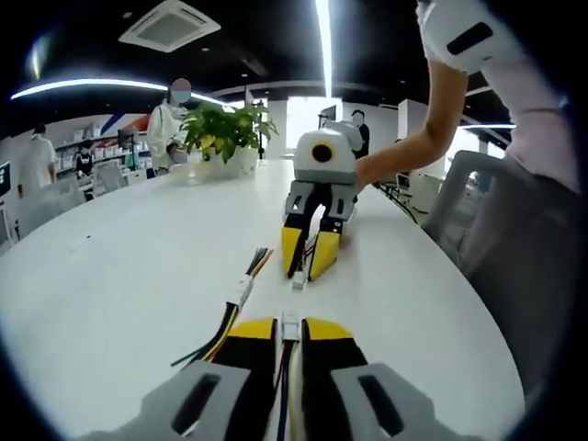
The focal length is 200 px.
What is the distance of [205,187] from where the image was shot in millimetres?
562

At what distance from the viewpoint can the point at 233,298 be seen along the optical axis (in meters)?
0.138

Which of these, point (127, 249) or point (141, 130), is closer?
point (127, 249)

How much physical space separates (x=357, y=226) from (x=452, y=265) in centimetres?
15.9

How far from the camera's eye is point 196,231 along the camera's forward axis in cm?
25.8

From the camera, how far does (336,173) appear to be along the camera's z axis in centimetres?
21.8

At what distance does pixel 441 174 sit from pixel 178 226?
4656mm

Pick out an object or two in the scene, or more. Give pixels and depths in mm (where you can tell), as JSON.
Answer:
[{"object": "potted plant", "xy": [225, 129], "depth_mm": 600}, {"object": "spare cable", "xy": [241, 292]}, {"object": "small white JST connector", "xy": [290, 323], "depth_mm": 114}, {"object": "white table", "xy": [110, 276]}]

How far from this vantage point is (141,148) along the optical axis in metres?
3.834

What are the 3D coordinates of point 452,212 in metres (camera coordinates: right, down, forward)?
(0.260, -0.025, 0.236)

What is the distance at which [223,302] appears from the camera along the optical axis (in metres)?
0.136

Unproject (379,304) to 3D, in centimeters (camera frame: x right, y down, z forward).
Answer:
(7.0, 6.2, 13.7)

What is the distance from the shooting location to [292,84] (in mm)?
4271

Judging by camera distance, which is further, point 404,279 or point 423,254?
point 423,254

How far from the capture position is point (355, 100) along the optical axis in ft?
14.846

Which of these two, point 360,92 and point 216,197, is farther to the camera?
point 360,92

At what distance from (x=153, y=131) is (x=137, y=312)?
1577 mm

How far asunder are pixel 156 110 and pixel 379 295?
178.2 cm
